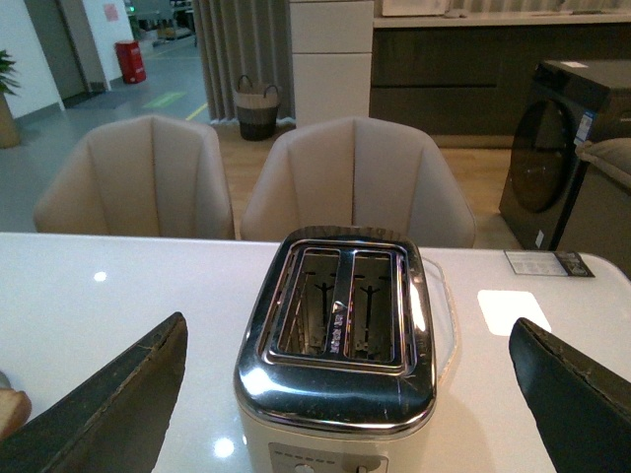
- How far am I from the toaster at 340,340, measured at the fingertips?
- 21.8 cm
